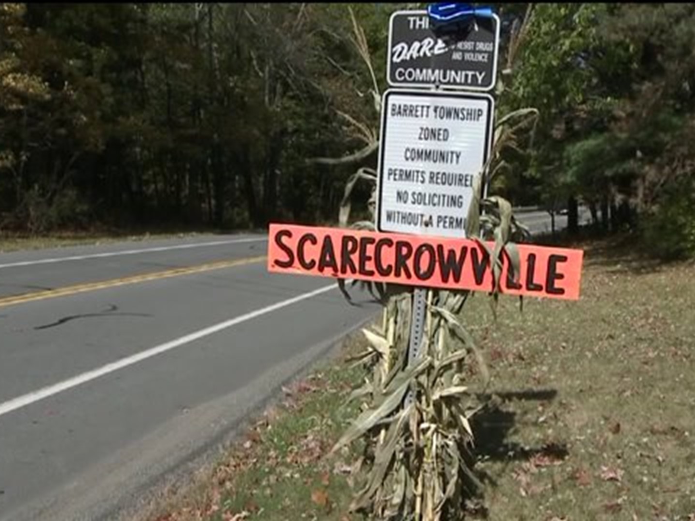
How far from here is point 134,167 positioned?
40.9m

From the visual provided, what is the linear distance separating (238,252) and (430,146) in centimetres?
1973

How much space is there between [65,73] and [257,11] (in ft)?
51.1

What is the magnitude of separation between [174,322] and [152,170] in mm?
33023

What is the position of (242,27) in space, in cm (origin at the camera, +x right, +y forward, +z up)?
(-499, 4234, 1103)

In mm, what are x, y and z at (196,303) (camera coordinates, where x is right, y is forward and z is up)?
(-2276, 13471, -652)

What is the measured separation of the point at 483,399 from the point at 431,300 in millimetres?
2421

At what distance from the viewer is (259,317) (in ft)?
41.9

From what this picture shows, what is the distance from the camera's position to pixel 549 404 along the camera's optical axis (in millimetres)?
6528

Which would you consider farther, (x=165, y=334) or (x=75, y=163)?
(x=75, y=163)

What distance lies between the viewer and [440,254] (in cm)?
404

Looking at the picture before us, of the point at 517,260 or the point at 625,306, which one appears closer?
the point at 517,260

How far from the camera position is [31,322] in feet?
35.5

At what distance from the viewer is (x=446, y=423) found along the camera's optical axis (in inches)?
163

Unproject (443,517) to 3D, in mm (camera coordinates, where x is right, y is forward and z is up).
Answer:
(452, 4252, -1209)

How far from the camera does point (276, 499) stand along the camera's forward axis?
16.5 ft

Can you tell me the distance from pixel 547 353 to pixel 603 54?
44.0ft

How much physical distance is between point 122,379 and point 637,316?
6.33 meters

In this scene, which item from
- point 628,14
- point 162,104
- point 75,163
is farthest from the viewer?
point 162,104

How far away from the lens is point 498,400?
6728mm

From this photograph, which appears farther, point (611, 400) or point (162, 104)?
point (162, 104)

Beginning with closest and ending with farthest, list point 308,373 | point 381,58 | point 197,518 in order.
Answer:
1. point 197,518
2. point 308,373
3. point 381,58

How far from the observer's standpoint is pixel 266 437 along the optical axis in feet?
21.2
